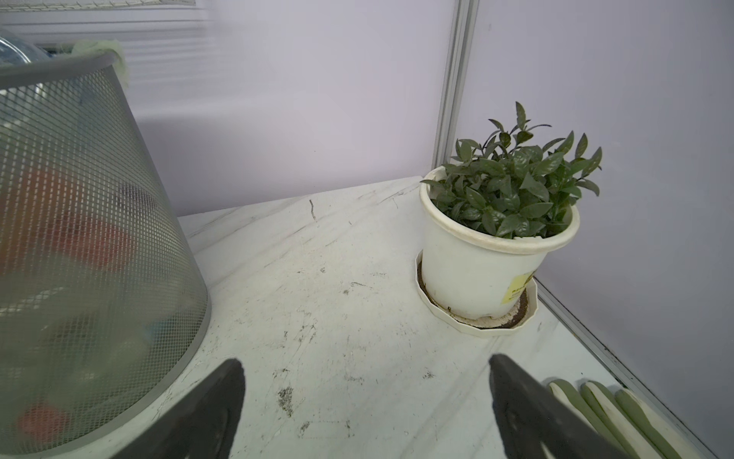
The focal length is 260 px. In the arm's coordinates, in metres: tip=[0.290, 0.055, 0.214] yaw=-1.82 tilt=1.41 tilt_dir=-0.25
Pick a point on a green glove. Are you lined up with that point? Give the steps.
Green glove: at (591, 399)
Where the gripper would land if lowered straight down: below the picture
Error right in the picture ≈ 0.222 m
Error up in the picture ≈ 0.061 m
Picture right, in the arm's axes = (cos(yaw), sin(yaw)) = (cos(-1.82), sin(-1.82)) = (-0.247, -0.969)
Picture up, in the arm's axes = (-sin(yaw), cos(yaw)) = (0.969, -0.247)
Move = error right * picture right + error up * picture up = 0.222 * (-0.247, -0.969) + 0.061 * (0.969, -0.247) = (0.004, -0.230) m
New position = tip + move = (0.290, 0.055) + (0.004, -0.230) = (0.294, -0.175) m
Length of the move = sqrt(0.004^2 + (-0.230)^2) = 0.230 m
Lined up (within 0.02 m)? 0.230 >= 0.02, so no
